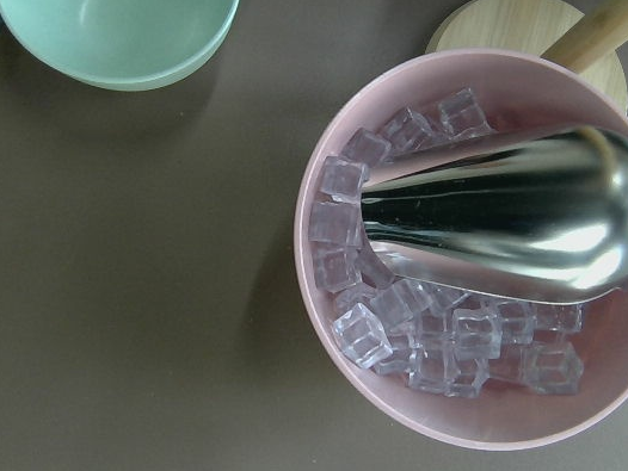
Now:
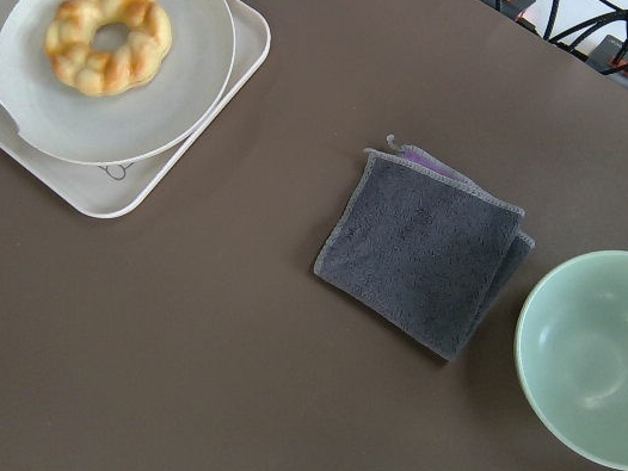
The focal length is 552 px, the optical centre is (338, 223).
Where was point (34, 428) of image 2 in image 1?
out of view
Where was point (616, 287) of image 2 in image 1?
out of view
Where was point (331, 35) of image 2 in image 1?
out of view
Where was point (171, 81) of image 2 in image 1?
out of view
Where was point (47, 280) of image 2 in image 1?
out of view
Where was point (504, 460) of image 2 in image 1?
[66, 143]
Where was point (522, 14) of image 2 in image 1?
out of view
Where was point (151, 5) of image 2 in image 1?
out of view
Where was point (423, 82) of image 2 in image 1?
out of view
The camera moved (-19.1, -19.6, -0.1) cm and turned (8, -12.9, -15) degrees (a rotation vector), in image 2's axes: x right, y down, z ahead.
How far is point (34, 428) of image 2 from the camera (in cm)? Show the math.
In image 1: out of view, so can't triangulate
Estimated depth ≈ 39.6 cm
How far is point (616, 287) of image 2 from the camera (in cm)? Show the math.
In image 1: out of view, so can't triangulate
Estimated depth ≈ 38.5 cm
